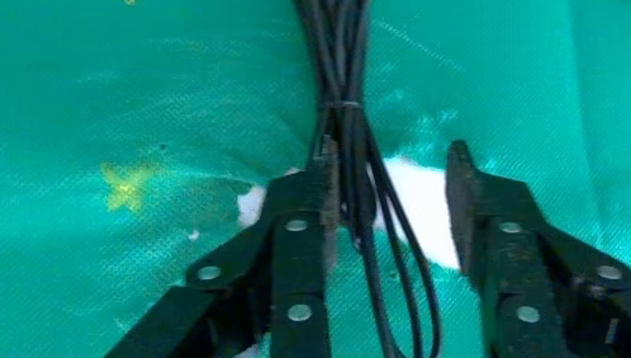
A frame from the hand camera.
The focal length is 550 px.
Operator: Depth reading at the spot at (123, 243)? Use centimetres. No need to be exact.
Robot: Relative to the camera, the spot at (123, 243) sits at a depth of 19 centimeters.
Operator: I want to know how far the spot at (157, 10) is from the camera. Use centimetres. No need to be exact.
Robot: The z-distance from the camera to the spot at (157, 10) is 19 centimeters.
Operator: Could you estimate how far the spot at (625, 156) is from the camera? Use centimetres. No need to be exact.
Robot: Along the camera's viewing axis, the spot at (625, 156) is 20 centimeters out.
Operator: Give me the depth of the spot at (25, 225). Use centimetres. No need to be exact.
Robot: The image puts the spot at (25, 225) at a depth of 18 centimeters.
